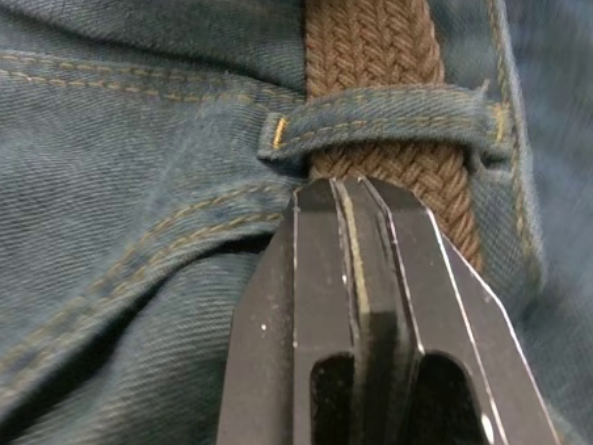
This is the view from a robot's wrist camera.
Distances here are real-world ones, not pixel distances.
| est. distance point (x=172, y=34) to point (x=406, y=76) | 5.5 centimeters |
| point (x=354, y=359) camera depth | 5.7 centimeters |
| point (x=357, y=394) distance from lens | 6.2 centimeters |
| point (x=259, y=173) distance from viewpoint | 9.8 centimeters |
